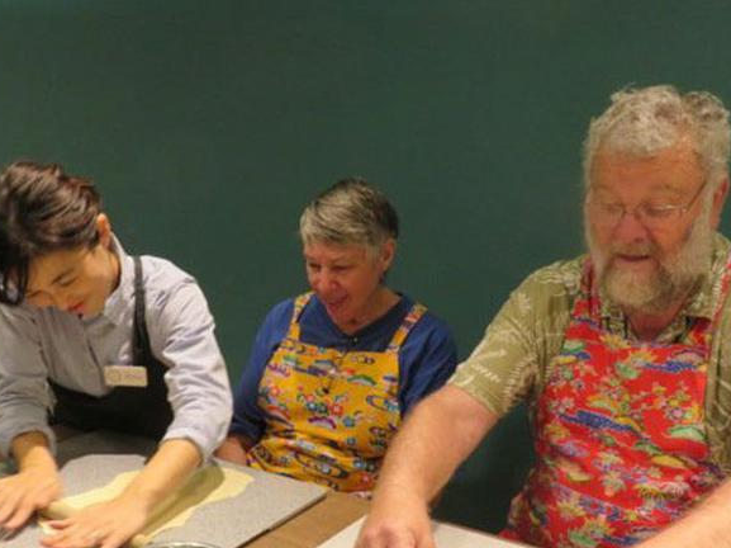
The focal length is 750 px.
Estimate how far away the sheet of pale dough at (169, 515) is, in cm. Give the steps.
Endpoints: (42, 515), (252, 477)
True size: about 35.5 cm
Apparent size = sqrt((252 - 42)^2 + (515 - 477)^2) = 213 px
Distance = focal length * true size / apparent size = 750 * 35.5 / 213 = 125.0 cm
